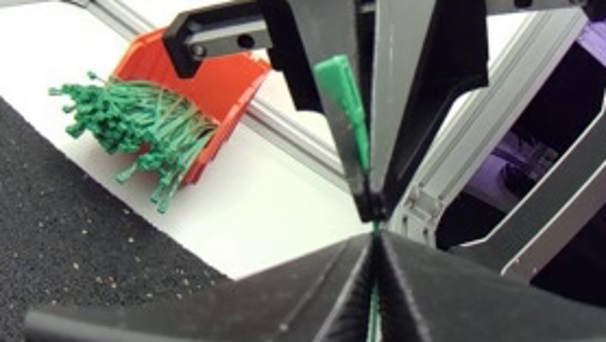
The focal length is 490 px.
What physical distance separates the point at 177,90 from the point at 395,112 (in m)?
0.626

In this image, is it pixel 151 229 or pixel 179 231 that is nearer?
pixel 151 229

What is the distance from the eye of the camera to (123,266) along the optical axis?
41.4cm

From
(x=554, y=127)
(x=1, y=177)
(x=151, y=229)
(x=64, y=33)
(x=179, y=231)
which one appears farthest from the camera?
(x=554, y=127)

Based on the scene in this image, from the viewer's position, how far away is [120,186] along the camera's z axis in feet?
1.653

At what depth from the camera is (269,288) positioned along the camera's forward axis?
0.220 feet

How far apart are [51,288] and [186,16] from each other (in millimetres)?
274

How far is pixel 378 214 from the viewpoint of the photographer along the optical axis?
0.103 meters

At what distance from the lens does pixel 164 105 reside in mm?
537

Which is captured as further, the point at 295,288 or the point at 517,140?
the point at 517,140

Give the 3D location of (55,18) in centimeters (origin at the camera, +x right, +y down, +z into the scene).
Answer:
(-41.2, -23.2, 70.9)

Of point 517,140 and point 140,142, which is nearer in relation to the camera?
point 140,142

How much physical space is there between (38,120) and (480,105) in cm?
61.0

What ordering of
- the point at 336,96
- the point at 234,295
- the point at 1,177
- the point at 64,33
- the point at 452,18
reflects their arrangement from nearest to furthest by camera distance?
the point at 234,295, the point at 336,96, the point at 452,18, the point at 1,177, the point at 64,33

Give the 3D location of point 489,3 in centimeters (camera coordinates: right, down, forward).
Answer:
(6.2, -5.6, 15.0)

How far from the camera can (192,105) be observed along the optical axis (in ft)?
2.073

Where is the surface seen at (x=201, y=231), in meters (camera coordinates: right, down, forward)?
(-0.111, 0.067, 0.530)

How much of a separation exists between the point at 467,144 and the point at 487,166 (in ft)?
2.872

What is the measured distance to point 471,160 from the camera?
29.39 inches

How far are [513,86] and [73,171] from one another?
0.607 meters

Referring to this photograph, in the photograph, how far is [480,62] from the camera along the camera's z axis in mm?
154

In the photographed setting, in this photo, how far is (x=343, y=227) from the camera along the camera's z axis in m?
0.714
